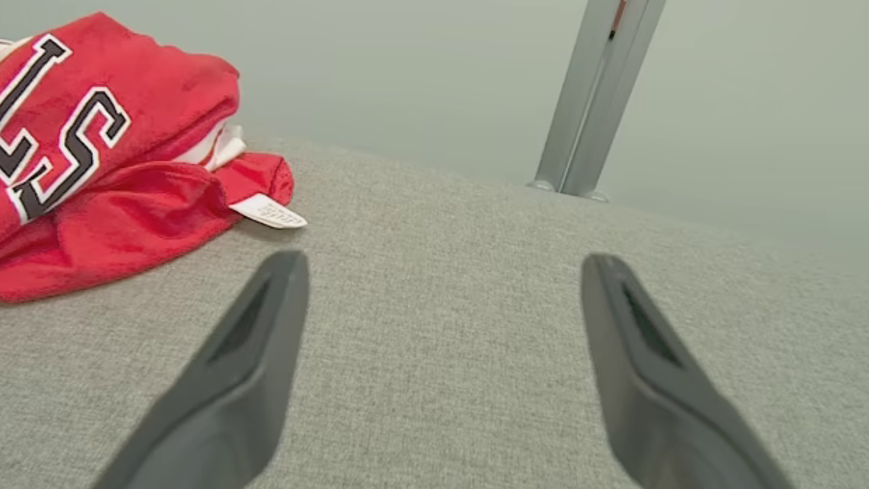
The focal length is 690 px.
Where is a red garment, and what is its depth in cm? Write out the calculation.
Location: (21, 195)
Edge pixels: (14, 45), (78, 289)
Size in the image = sqrt((78 - 14)**2 + (289 - 45)**2) = 252 px
True size ~ 10.9 cm
Distance = focal length * true size / size in the image = 690 * 10.9 / 252 = 29.8 cm
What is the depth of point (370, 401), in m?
0.26
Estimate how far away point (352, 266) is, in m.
0.34
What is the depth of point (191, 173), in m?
0.32
